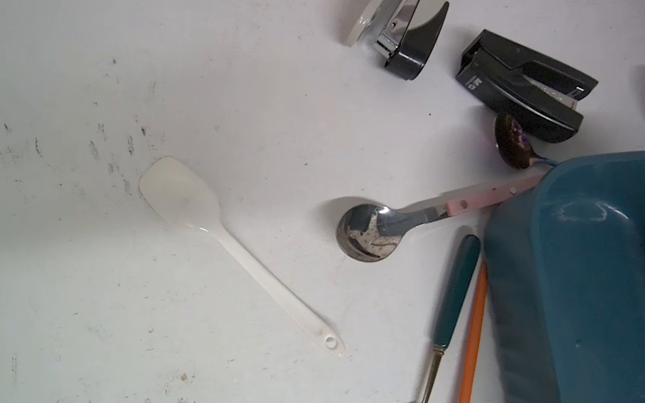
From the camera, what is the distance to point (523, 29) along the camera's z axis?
1.183ft

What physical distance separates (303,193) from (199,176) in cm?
7.8

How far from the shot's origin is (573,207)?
324 millimetres

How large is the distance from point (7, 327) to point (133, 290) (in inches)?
3.20

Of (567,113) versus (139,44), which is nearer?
(139,44)

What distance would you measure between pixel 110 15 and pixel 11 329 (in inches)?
8.82

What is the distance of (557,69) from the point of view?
1.045 ft

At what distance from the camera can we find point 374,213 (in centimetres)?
26.4

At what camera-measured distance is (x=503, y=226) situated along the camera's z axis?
27.4 centimetres

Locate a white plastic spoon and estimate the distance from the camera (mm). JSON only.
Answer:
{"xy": [182, 202], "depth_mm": 251}

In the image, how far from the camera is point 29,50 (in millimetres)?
254

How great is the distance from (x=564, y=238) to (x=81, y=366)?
0.374m

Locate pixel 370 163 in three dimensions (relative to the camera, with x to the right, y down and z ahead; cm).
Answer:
(3.5, -2.6, 29.5)

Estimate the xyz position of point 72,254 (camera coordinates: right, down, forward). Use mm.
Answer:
(-172, 34, 228)

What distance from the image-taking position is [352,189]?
28.6 centimetres

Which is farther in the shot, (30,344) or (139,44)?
(139,44)

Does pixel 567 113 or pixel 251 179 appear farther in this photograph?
pixel 567 113

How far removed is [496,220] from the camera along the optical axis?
0.286 m
